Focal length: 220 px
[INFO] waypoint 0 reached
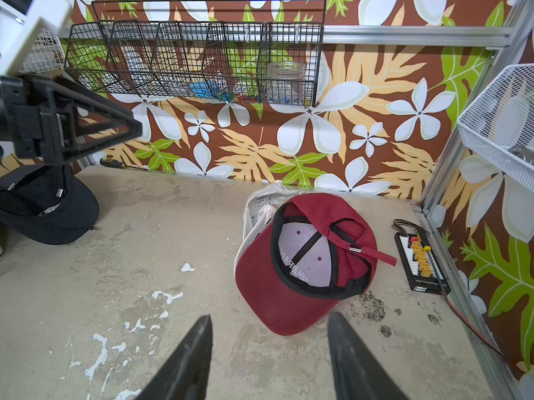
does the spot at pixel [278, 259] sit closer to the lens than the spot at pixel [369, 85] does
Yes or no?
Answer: Yes
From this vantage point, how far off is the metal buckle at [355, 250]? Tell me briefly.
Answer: 406 mm, roughly.
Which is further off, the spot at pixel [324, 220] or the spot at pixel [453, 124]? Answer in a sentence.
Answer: It would be the spot at pixel [453, 124].
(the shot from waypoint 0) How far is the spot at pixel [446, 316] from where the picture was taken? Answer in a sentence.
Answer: That's 410 mm.
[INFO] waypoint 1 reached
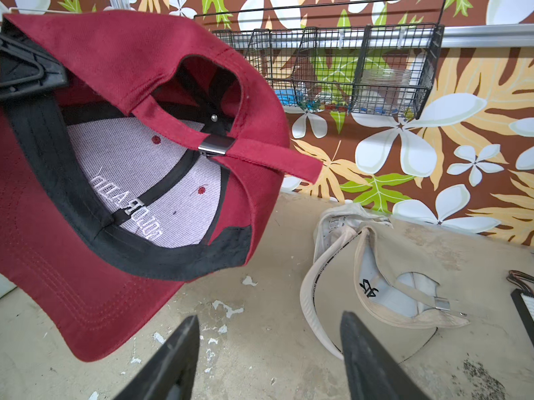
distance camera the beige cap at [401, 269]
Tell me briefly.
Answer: Somewhere near 412 mm.
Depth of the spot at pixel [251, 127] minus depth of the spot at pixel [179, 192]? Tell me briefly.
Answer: Estimated -67 mm.
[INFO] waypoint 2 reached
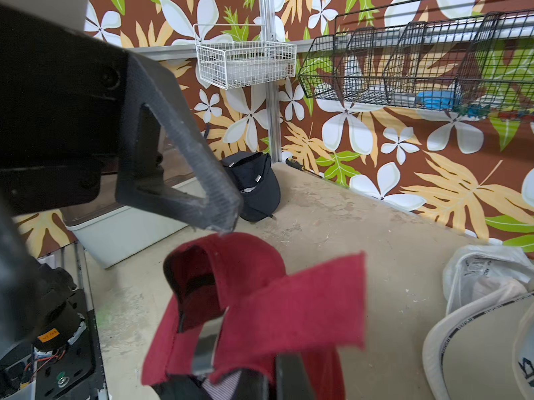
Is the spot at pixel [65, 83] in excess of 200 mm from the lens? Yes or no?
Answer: No
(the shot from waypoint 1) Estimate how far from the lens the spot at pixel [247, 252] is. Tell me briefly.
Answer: Approximately 153 mm.
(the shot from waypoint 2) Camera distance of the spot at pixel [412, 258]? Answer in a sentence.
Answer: I'd say 483 mm.
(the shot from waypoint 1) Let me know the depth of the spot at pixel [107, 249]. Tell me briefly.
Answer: About 190 mm.
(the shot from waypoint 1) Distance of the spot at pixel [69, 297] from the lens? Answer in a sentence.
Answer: It's about 186 mm away.
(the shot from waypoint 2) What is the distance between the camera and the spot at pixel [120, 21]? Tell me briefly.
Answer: Looks like 535 mm.
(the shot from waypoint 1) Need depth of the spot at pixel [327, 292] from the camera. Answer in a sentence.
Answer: It's about 366 mm away.
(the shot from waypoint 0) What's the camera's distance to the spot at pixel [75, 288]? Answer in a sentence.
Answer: That's 462 mm.
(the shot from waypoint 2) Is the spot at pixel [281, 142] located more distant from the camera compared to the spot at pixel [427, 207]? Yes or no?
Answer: Yes
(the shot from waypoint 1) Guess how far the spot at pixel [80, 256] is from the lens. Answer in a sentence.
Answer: It's 191 mm away.
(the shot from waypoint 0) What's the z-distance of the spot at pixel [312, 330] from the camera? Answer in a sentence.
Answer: That's 396 mm.
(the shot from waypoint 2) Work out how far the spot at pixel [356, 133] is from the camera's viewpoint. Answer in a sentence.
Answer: Its depth is about 685 mm.
